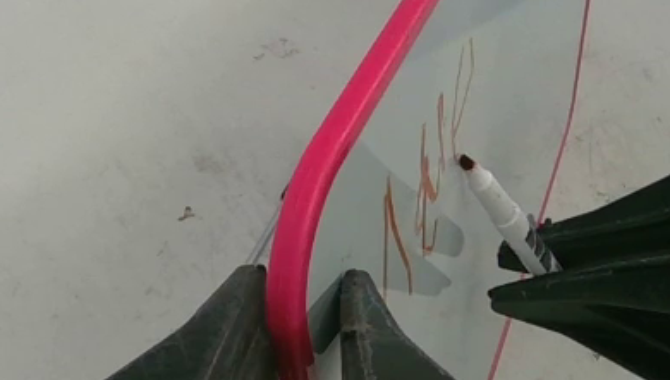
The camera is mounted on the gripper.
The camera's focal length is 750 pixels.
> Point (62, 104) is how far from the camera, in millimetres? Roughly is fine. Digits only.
439
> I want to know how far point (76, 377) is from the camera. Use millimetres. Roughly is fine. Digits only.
359
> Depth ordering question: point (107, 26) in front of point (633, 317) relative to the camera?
No.
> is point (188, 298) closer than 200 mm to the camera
No.
